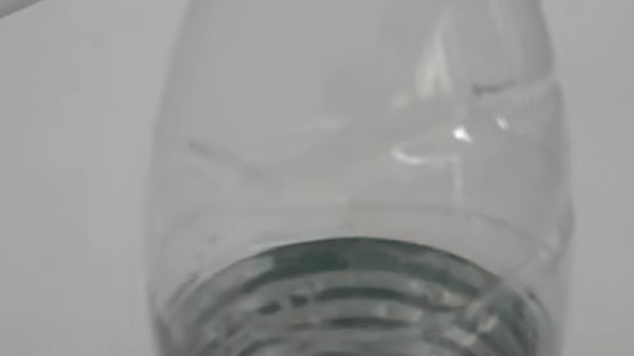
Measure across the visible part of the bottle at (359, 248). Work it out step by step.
True span ~ 14.1 cm
Opposite edges: (149, 248), (568, 248)
Span in pixels = 568 - 149 = 419 px
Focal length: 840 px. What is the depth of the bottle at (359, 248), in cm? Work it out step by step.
Distance = focal length * true span / span in pixels = 840 * 14.1 / 419 = 28.3 cm
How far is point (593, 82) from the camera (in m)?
0.424
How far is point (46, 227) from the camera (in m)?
0.290
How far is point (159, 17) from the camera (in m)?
0.508
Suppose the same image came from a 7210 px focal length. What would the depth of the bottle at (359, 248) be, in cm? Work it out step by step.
Distance = focal length * true span / span in pixels = 7210 * 14.1 / 419 = 242.6 cm
